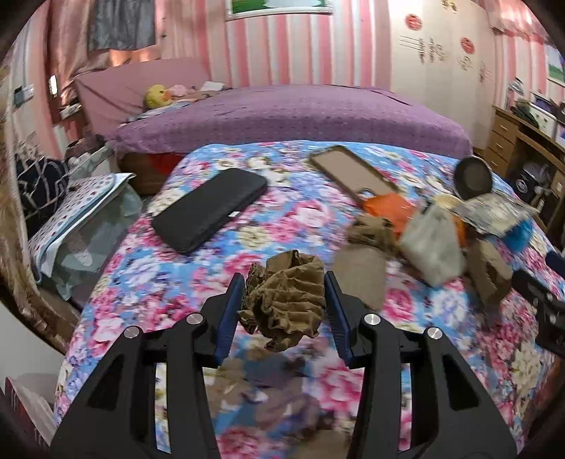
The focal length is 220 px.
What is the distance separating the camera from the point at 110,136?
956 mm

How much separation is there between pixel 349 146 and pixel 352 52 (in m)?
2.67

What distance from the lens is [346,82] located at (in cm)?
225.9

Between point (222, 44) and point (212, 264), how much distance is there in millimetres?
3095

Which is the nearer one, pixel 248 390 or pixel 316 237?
pixel 248 390

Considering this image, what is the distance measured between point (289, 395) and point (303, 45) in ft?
9.89

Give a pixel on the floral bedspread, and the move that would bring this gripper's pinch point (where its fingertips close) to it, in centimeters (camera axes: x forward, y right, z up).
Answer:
(141, 300), offset (3.1, -12.8, -3.5)

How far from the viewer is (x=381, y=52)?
175.2cm

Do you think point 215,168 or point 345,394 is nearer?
point 345,394

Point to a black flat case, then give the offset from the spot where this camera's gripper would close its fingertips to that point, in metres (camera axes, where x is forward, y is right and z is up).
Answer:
(208, 208), offset (0.115, -0.086, 0.054)

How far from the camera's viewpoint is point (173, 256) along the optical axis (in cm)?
20.7

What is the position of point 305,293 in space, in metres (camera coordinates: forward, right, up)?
(0.094, 0.010, -0.031)

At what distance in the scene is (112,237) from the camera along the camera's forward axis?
0.49m

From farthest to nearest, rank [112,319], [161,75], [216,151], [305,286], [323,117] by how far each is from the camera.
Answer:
[161,75] → [323,117] → [216,151] → [112,319] → [305,286]

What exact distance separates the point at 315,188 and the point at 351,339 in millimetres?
243

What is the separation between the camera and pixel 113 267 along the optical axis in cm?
19.1

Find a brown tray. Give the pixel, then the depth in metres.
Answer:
[353, 173], 0.311 metres

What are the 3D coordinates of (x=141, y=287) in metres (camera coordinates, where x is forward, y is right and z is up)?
(0.173, -0.136, -0.061)

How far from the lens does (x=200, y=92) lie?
6.013 ft

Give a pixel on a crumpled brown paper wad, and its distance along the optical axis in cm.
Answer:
(284, 297), 9.1 cm

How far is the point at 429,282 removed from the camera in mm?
159
